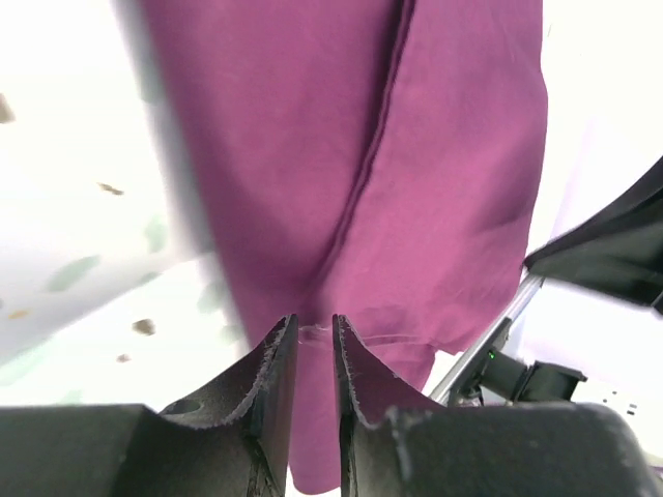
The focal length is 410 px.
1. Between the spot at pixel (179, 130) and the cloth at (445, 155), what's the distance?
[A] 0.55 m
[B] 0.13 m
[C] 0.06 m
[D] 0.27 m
B
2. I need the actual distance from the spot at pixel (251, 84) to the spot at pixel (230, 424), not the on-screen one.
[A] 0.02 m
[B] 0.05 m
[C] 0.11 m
C
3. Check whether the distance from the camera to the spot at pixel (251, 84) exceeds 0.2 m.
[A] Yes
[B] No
B
